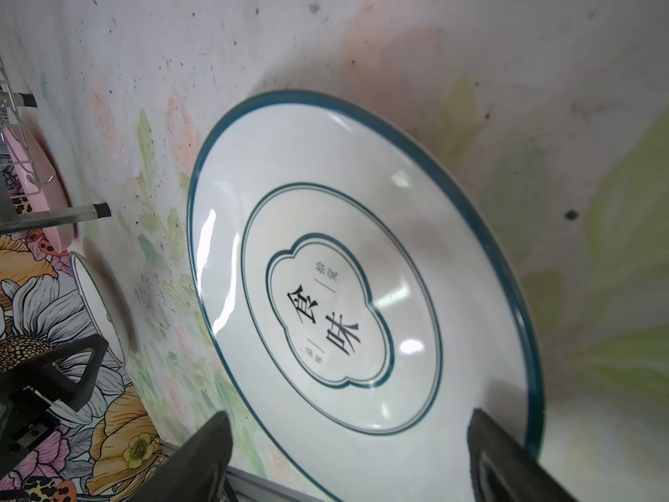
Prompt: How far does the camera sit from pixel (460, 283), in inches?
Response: 4

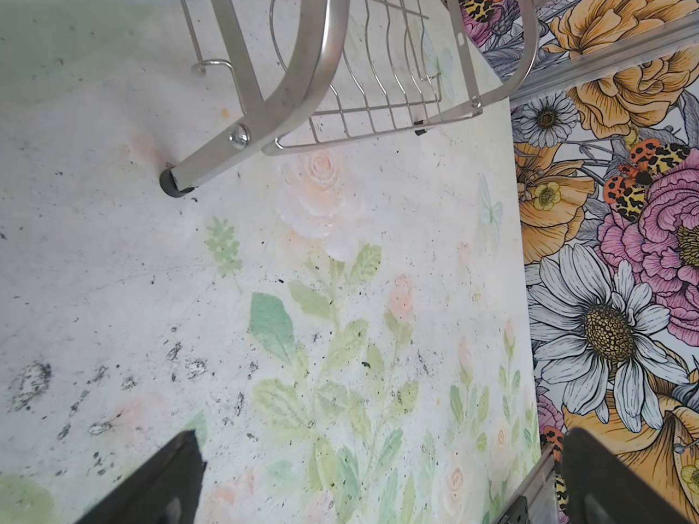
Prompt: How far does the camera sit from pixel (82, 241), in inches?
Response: 7

